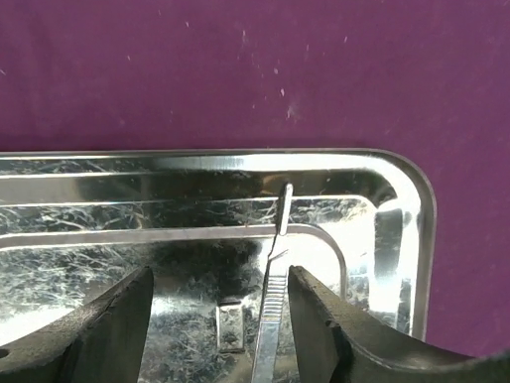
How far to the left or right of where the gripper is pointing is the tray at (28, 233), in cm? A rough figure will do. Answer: From here, 8 cm left.
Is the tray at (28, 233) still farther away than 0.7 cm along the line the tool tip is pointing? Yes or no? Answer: Yes.
